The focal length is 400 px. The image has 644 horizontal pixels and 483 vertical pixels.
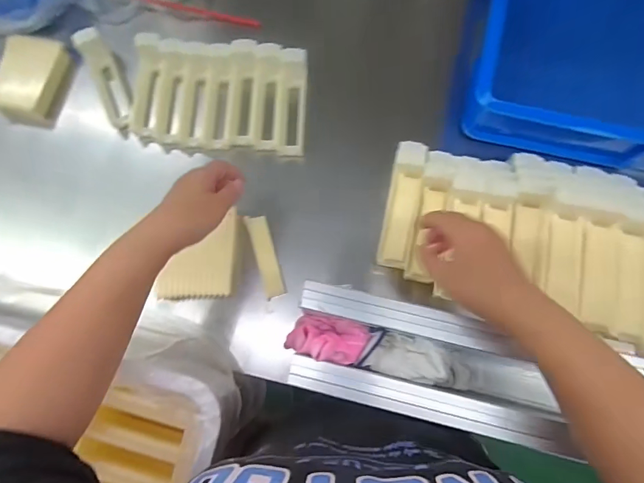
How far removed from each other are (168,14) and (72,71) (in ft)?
0.596

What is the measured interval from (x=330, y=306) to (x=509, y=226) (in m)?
0.242

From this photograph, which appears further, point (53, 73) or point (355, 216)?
point (355, 216)

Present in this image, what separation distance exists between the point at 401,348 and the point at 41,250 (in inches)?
19.81

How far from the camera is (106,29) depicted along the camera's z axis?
0.642m

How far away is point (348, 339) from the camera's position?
1.299 ft

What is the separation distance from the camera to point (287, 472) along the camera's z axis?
0.837 ft

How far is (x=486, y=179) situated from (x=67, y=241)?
0.572 meters

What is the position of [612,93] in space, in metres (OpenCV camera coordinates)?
(0.550, -0.281, 0.782)

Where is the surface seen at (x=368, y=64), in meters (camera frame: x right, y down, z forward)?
(0.248, -0.948, 2.174)

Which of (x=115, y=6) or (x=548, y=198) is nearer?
(x=548, y=198)

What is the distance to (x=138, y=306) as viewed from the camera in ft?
1.112

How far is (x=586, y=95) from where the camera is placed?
2.656 feet

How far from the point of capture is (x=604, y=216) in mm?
461

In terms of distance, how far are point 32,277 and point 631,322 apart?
72.4 cm

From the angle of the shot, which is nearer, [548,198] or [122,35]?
[548,198]

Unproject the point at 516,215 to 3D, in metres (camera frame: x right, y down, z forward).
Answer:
(0.231, -0.031, 0.487)

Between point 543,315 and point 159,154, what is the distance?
556mm

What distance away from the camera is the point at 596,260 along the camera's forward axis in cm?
44.7

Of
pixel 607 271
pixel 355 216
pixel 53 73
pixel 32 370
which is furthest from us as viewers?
pixel 355 216

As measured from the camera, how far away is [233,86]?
59.4 cm

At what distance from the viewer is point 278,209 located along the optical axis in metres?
0.726

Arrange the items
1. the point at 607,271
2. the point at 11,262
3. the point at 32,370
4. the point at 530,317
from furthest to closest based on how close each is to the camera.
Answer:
the point at 11,262 → the point at 607,271 → the point at 530,317 → the point at 32,370
